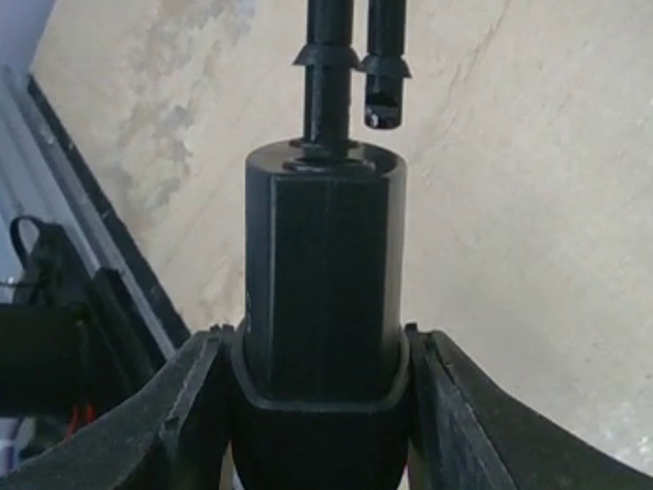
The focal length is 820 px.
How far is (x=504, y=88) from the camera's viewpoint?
11.28 inches

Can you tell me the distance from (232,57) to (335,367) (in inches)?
12.73

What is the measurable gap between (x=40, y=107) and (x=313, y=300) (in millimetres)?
539

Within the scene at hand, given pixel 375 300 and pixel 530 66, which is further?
pixel 530 66

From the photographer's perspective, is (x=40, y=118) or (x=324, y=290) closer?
(x=324, y=290)

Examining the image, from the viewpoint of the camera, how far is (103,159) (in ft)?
1.67

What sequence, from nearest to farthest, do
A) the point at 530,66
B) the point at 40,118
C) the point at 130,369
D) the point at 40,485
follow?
1. the point at 40,485
2. the point at 530,66
3. the point at 130,369
4. the point at 40,118

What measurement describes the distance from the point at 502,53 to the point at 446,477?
0.21 meters

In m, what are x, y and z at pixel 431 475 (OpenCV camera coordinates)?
(0.015, 0.032, 0.117)

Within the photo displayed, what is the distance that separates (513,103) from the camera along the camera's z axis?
282 millimetres

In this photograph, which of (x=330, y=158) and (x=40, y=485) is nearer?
(x=40, y=485)

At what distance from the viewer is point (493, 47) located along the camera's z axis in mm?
291

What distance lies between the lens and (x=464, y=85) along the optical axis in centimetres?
30.0

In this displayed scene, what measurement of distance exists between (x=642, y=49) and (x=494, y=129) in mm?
58

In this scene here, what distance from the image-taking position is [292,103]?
373 millimetres

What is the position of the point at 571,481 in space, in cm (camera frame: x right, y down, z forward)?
(2.2, 2.1, 7.5)

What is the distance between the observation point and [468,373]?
0.11 meters

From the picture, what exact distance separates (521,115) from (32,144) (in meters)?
0.41

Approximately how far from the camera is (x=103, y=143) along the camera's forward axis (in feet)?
1.68

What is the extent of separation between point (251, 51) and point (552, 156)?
18.8cm

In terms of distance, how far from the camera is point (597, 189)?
0.26 m

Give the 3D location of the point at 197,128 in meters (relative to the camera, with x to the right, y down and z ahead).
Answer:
(-0.069, -0.063, 0.432)

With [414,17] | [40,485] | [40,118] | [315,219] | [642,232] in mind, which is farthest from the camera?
[40,118]
